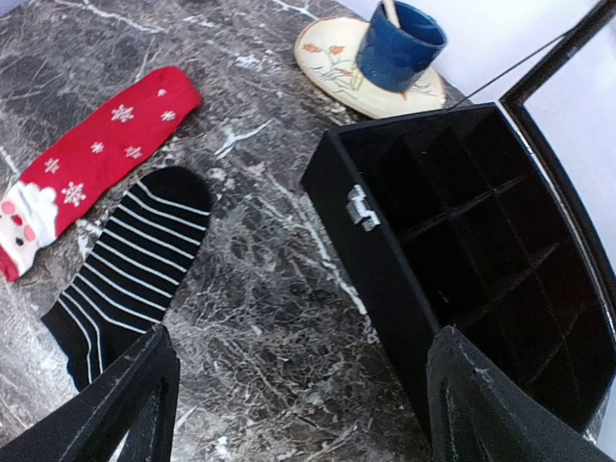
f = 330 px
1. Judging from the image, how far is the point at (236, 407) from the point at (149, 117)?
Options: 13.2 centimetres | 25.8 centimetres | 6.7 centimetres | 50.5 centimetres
25.8 centimetres
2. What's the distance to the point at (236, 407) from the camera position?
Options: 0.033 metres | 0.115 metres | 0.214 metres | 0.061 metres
0.214 metres
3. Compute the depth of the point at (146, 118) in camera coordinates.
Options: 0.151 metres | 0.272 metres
0.272 metres
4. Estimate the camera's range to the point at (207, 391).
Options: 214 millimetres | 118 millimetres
214 millimetres
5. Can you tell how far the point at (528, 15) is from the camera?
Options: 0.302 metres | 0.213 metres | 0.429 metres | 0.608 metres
0.302 metres
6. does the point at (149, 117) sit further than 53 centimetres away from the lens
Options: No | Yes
No
